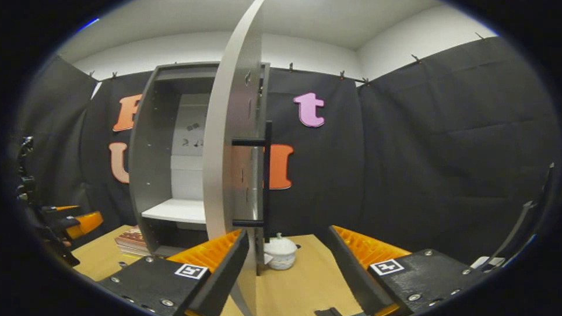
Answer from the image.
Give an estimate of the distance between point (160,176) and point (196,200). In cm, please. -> Around 9.7 centimeters
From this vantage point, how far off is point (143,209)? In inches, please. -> Around 8.5 inches
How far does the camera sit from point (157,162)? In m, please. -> Around 0.275 meters
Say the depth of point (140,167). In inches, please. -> Around 8.5 inches
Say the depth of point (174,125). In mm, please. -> Around 336 millimeters
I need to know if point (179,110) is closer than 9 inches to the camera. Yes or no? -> No
